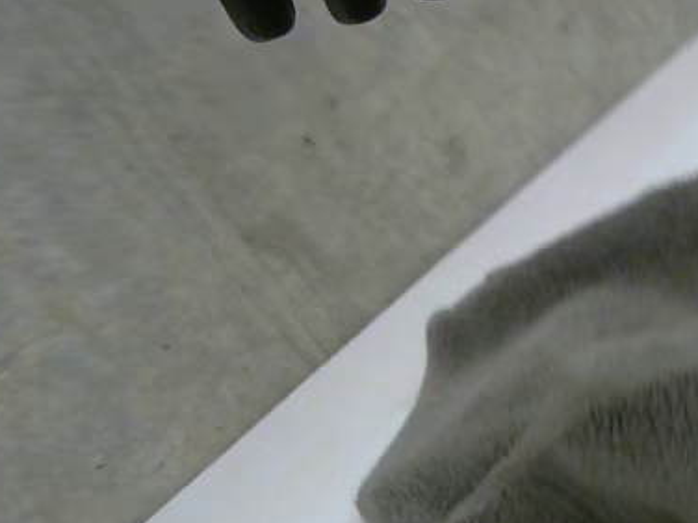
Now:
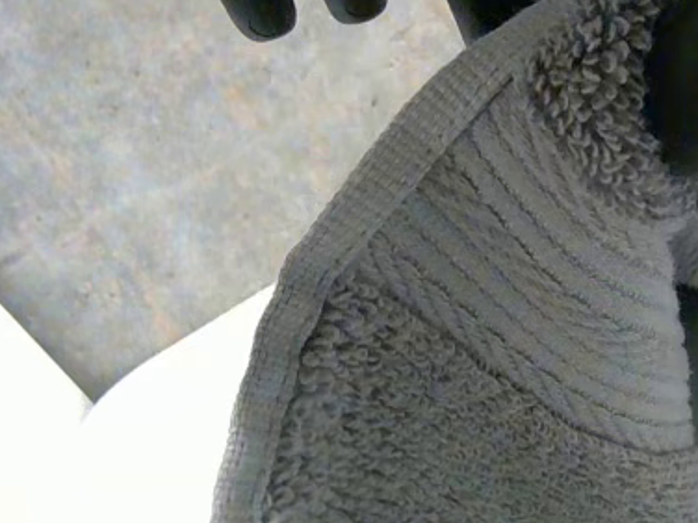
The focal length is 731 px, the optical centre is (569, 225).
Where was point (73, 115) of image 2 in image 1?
out of view
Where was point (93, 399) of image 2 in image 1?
out of view
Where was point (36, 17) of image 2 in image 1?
out of view
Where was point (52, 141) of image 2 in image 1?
out of view
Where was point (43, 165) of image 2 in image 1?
out of view
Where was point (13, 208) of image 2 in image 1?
out of view
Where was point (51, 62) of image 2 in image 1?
out of view
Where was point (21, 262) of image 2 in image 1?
out of view
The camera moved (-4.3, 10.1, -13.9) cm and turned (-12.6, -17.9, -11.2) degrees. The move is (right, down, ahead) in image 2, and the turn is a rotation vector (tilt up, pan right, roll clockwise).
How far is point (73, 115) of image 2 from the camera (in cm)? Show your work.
Match in image 1: out of view, so can't triangulate
Depth ≈ 60.6 cm
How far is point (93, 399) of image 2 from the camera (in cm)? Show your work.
Match in image 1: out of view, so can't triangulate
Depth ≈ 65.8 cm
